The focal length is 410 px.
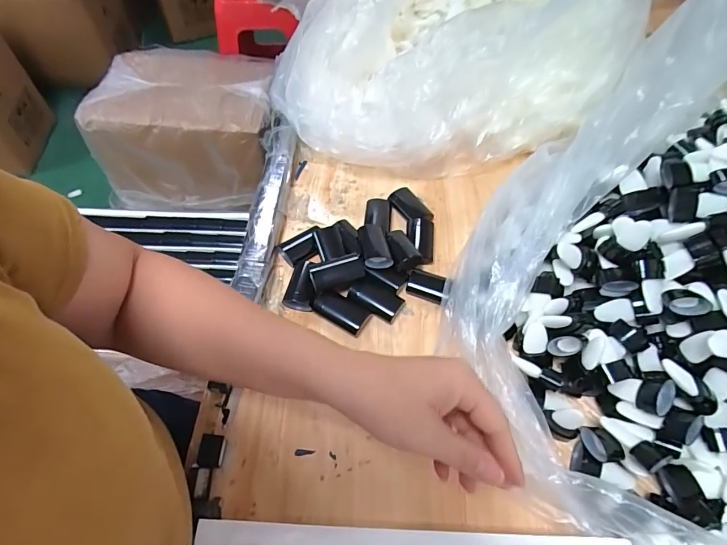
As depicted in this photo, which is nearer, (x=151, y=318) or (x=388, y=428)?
(x=388, y=428)

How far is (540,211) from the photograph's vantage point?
1.425 ft

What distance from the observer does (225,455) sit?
369 millimetres

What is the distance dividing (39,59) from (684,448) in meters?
2.475

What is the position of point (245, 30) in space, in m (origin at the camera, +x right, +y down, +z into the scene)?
(-0.422, -0.860, 1.437)

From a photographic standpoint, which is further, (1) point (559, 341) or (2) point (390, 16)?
(2) point (390, 16)

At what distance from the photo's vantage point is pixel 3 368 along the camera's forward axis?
156 millimetres

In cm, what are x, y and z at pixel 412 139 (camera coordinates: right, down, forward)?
(5.8, -16.5, 51.6)

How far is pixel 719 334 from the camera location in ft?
1.193

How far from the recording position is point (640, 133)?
17.58 inches

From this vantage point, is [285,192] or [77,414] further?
[285,192]

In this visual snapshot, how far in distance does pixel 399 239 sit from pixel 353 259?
0.227 ft

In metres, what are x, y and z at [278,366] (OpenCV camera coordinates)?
(-0.060, 0.065, 0.281)

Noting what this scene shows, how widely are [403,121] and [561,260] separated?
24.0 centimetres

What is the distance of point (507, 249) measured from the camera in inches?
17.64

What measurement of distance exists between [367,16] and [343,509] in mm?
635

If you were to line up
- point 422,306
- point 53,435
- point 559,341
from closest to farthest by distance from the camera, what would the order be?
point 53,435, point 559,341, point 422,306

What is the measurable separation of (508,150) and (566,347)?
0.306 metres

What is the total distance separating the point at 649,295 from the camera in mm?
408

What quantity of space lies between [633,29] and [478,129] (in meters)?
0.245

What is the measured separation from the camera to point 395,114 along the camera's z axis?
0.503m

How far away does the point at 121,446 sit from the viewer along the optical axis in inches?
7.43

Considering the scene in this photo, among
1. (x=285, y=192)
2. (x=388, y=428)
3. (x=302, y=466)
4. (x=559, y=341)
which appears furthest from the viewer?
(x=285, y=192)
